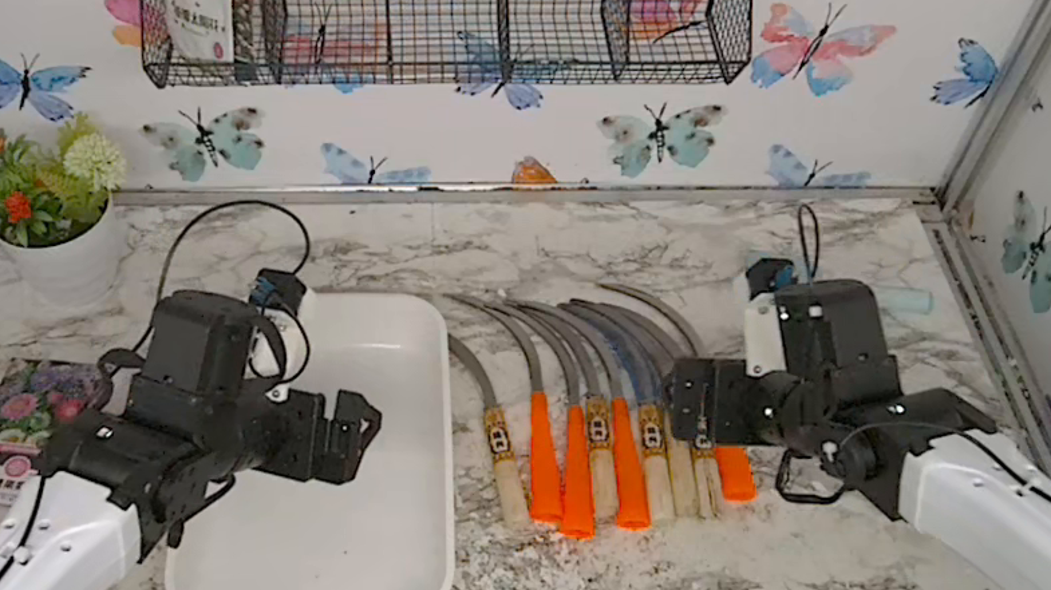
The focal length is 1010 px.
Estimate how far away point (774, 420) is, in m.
0.743
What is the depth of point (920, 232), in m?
1.207
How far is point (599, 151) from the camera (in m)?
1.245
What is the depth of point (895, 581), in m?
0.923
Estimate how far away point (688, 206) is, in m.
1.232
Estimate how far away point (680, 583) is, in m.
0.923
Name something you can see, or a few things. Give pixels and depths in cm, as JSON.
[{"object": "potted artificial flower plant", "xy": [50, 208], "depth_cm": 102.6}]
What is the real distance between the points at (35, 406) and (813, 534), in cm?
78.1
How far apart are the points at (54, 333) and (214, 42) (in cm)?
38.7
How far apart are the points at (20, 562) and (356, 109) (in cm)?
78.9
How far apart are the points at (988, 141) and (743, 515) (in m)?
0.564
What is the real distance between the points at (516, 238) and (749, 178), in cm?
32.1
